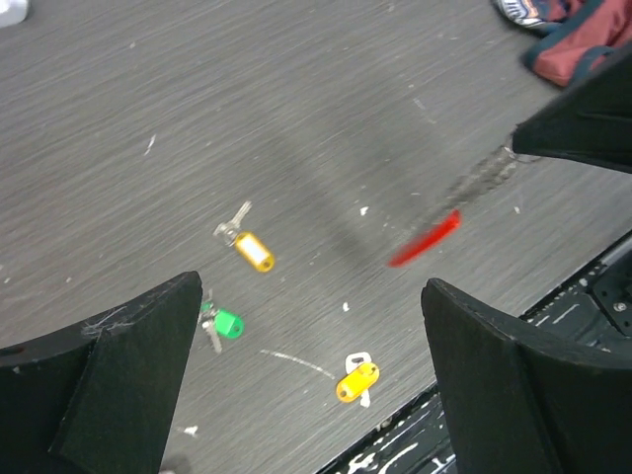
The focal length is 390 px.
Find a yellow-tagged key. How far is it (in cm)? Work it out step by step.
Position in the image: (365, 374)
Opposite edges: (339, 397), (376, 365)
Span in pixels = sqrt((376 - 339)^2 + (397 - 365)^2) = 49 px
Physical span: about 4.9 cm
Depth = focal length * physical span / span in pixels = 390 * 4.9 / 49 = 39.0 cm
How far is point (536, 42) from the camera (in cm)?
50.2
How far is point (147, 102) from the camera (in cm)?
42.2
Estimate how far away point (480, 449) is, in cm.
9.7
